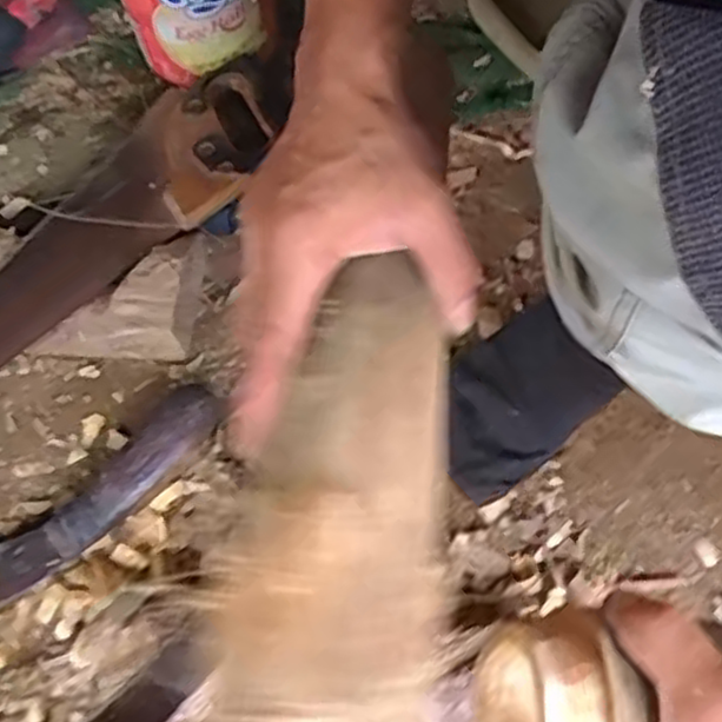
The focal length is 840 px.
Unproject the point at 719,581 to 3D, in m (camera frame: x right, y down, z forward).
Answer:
(0.242, 0.148, 0.566)

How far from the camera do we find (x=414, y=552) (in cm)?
29.5

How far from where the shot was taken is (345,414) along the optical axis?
309mm

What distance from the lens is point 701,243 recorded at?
191 millimetres

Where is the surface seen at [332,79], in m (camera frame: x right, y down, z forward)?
(-0.012, -0.117, 0.343)

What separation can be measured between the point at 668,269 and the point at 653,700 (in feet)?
0.54

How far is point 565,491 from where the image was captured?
0.60 meters

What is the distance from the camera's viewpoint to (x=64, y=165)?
2.391 feet

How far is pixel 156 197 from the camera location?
2.211 ft

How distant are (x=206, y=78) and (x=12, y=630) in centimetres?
45.9

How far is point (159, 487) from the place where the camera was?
61.1cm

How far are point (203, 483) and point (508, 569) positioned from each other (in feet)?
0.74

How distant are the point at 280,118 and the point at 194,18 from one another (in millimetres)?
107

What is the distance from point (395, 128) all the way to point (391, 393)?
10.7cm

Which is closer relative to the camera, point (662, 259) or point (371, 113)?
point (662, 259)

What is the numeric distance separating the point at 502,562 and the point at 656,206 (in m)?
0.42

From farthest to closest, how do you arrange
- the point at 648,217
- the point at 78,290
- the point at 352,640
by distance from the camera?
1. the point at 78,290
2. the point at 352,640
3. the point at 648,217

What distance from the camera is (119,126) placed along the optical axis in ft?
2.47

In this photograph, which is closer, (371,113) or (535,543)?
(371,113)

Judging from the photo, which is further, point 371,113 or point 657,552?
point 657,552

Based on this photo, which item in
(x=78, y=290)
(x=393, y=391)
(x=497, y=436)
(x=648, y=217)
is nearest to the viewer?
(x=648, y=217)

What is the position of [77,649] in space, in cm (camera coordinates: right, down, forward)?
(-19.0, 19.2, 58.5)

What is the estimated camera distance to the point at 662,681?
286mm
